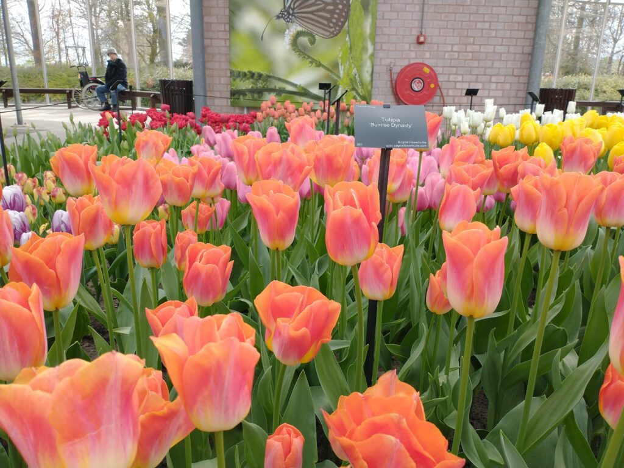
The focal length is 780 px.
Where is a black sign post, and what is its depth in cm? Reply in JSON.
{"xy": [387, 136], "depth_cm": 157.6}
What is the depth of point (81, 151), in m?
1.74
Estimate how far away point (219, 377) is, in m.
0.91
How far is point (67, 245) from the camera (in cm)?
116.2
